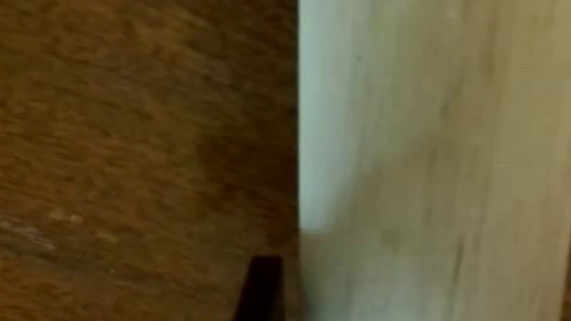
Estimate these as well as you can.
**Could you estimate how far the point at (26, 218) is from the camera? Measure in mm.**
182 mm.

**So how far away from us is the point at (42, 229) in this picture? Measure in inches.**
7.2 in.

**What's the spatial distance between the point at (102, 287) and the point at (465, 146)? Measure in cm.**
10.9 cm.

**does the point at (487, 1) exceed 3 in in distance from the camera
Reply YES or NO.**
YES.

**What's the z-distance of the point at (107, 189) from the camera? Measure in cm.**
17.9 cm.

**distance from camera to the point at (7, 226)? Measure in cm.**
18.3 cm.

